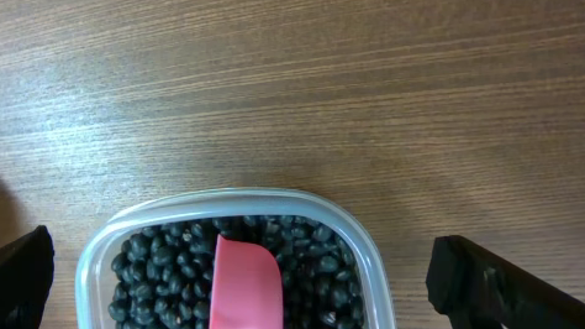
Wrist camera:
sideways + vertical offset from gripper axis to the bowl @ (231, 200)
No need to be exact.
You'd move 1 centimeter left and 5 centimeters down.

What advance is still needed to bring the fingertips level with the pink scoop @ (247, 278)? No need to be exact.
7 centimeters ahead.

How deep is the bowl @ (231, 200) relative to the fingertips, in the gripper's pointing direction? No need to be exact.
It's 9 centimeters.

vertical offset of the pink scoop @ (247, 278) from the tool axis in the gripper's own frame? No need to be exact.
The gripper should go 9 centimeters down.

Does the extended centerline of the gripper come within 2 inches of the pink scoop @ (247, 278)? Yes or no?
No.

